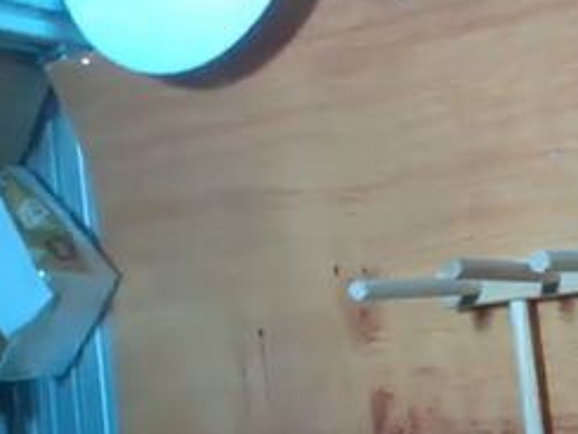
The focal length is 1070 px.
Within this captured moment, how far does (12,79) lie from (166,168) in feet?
0.384

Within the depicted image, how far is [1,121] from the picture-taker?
0.719 metres

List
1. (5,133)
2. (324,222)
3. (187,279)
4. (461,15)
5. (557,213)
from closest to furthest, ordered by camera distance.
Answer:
(557,213)
(461,15)
(324,222)
(187,279)
(5,133)

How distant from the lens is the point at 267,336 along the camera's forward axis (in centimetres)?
61.4

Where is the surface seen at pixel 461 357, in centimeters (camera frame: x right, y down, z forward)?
(8.7, 7.1, 53.2)

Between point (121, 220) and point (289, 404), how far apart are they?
0.172 metres

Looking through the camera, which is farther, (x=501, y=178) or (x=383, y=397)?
(x=383, y=397)

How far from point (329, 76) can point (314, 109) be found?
0.065ft

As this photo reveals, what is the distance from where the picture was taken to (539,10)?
510 millimetres

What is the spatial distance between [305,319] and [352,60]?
0.144m

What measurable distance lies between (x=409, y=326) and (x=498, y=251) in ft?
0.218

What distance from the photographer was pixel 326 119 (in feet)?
1.941

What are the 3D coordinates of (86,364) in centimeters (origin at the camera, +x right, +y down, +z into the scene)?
(-13.1, 9.6, 71.2)

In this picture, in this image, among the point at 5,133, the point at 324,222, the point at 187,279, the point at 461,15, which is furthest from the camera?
the point at 5,133

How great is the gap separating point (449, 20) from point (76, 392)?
0.353m

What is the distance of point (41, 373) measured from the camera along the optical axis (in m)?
0.709

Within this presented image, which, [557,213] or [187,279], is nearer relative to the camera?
[557,213]

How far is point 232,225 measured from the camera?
63.3 centimetres

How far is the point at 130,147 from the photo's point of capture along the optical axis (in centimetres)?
68.8

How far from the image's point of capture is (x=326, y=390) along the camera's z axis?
586 mm

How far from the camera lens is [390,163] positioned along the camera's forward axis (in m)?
0.563

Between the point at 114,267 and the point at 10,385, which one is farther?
the point at 10,385

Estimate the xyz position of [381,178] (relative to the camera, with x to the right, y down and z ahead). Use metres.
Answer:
(0.049, -0.021, 0.567)
